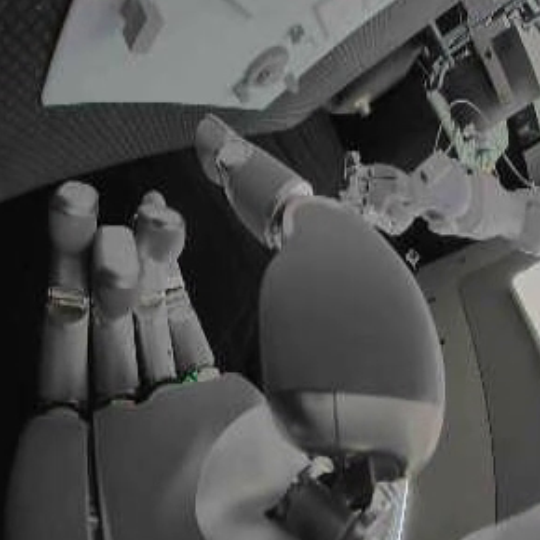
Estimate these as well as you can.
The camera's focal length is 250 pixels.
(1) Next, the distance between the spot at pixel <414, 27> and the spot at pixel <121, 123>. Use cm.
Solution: 73.4 centimetres
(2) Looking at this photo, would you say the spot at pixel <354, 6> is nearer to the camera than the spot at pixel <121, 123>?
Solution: no
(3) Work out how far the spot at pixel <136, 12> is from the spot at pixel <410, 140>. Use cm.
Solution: 302.0 centimetres
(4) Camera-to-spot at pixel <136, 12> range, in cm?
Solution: 8.7 centimetres
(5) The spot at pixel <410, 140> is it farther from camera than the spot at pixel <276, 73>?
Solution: yes
